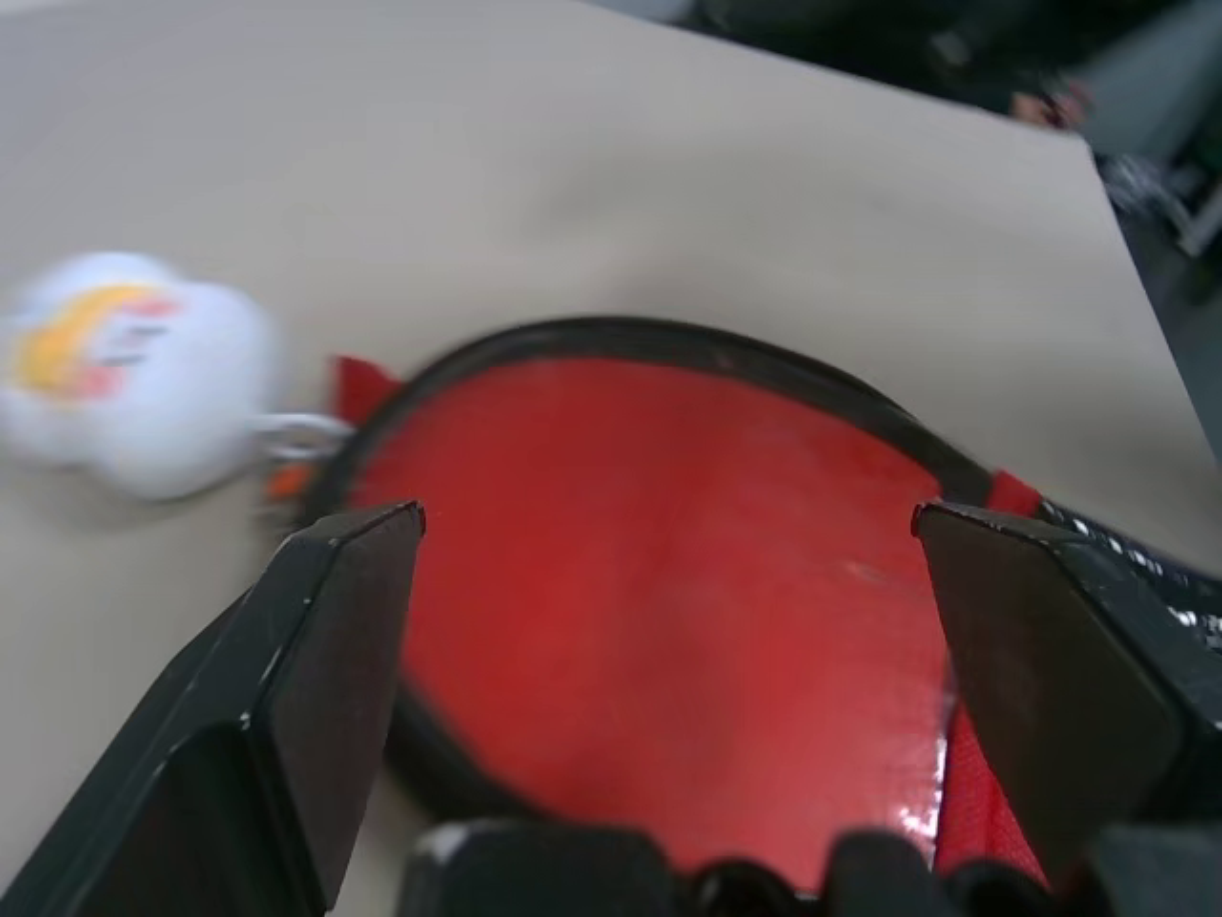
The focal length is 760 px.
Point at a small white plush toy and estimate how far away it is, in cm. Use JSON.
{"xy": [142, 377], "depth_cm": 18.1}
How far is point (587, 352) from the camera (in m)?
0.248
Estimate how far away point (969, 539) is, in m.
0.093
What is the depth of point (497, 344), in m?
0.237
